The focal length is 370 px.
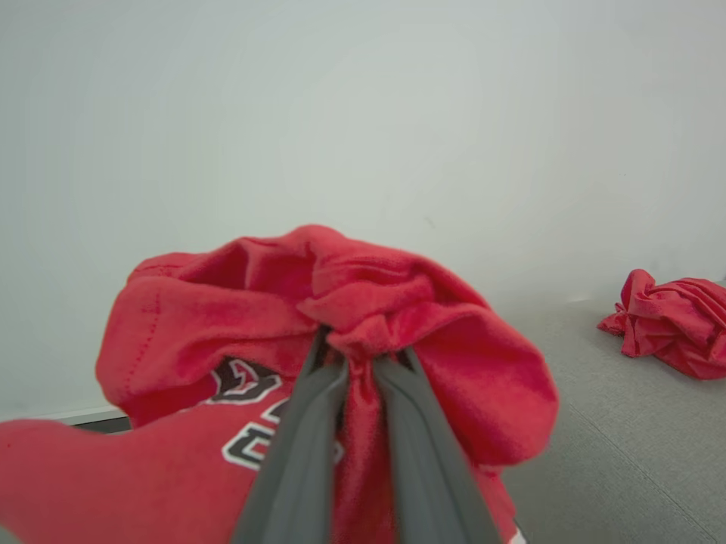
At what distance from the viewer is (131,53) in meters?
0.494

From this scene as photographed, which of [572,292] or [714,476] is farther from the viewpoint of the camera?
[572,292]

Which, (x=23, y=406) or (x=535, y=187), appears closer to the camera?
(x=23, y=406)

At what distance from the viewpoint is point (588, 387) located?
1.660 ft

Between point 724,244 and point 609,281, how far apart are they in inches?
22.28

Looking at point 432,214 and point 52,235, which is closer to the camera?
point 52,235

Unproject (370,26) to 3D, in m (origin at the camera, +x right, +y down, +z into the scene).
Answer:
(0.013, -0.391, 0.596)

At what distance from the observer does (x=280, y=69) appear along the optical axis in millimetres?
573

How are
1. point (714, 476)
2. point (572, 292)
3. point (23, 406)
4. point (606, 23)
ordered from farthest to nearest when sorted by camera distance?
point (572, 292)
point (606, 23)
point (23, 406)
point (714, 476)

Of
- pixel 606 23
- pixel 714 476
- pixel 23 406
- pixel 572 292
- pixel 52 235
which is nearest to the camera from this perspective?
pixel 714 476

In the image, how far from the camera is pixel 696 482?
0.386m

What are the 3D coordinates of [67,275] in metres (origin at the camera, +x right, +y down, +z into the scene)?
(-0.481, 0.005, 0.574)

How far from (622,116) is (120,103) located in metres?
1.014

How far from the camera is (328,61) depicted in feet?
1.947

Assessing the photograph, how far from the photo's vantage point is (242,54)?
54.5cm

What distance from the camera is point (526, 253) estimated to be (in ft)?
3.081

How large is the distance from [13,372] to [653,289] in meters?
1.052

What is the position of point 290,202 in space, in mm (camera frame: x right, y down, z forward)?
(-130, -124, 665)

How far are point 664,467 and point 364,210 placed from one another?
58.1 centimetres

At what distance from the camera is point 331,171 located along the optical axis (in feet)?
2.196

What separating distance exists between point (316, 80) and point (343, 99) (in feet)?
0.176

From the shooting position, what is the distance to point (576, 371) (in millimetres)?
532

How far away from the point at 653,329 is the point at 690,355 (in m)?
0.055
